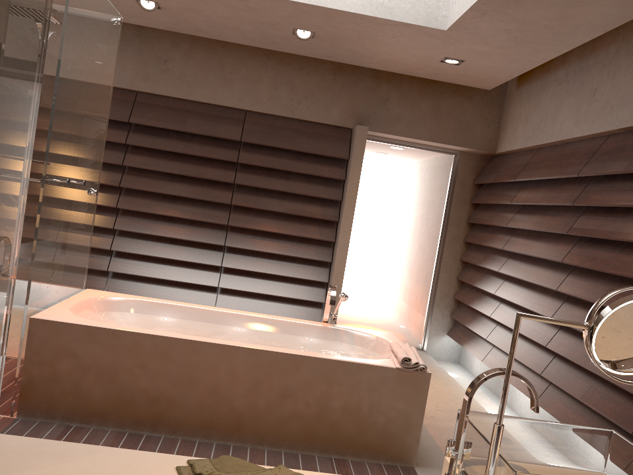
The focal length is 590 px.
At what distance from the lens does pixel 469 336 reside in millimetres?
5353

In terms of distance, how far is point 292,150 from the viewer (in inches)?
211

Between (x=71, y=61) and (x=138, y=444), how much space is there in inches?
74.0

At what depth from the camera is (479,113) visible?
5.45 metres

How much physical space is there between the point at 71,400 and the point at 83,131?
56.0 inches

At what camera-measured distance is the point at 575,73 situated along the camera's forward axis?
4202 mm

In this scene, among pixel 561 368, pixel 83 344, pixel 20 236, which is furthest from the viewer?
pixel 561 368

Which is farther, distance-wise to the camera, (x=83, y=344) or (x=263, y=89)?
(x=263, y=89)

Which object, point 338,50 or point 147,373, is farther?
point 338,50

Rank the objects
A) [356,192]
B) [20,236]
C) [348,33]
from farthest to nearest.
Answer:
[356,192]
[348,33]
[20,236]

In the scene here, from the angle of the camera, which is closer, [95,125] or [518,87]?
[95,125]

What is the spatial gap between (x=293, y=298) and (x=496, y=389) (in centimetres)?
191

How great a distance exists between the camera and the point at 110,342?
2861 millimetres

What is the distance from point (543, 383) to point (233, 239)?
2.82 m

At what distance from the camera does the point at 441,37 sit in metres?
3.96

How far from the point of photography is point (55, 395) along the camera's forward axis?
9.37 feet

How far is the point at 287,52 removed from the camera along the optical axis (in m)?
5.27

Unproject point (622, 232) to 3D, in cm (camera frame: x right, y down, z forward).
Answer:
(170, -3, 325)

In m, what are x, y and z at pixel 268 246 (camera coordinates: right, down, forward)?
(-0.44, 0.08, 5.33)

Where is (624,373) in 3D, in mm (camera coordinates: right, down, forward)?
(593, 261, 1128)

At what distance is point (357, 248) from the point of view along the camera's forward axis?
573 centimetres

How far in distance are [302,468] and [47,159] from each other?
190cm

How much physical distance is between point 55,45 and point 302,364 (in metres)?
2.45
